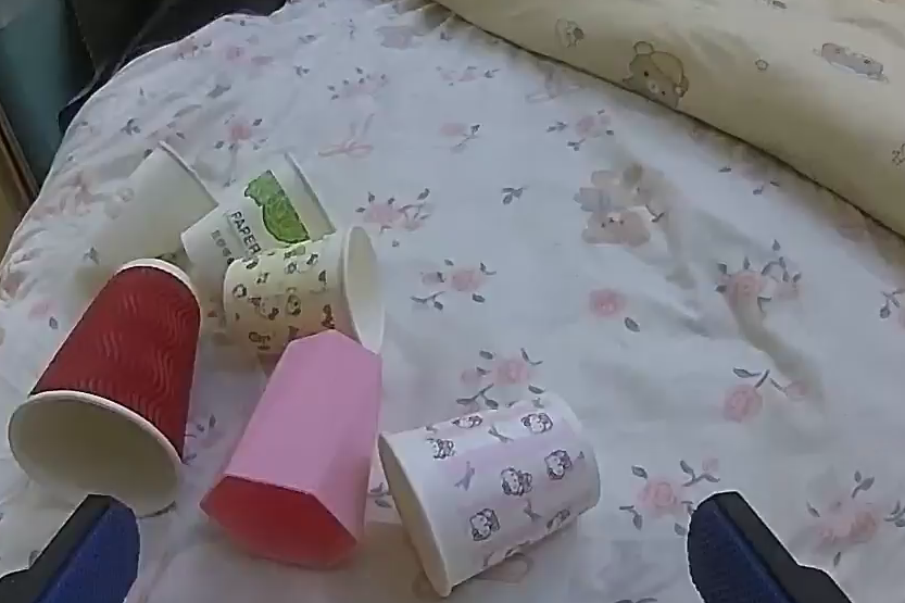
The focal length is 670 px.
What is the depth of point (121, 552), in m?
0.10
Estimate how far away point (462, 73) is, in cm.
58.0
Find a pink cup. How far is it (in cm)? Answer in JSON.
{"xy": [291, 491], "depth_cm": 24.5}
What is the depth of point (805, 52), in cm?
39.0
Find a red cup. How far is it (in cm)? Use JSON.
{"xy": [99, 423], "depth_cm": 27.3}
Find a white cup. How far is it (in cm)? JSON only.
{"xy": [479, 487], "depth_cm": 23.4}
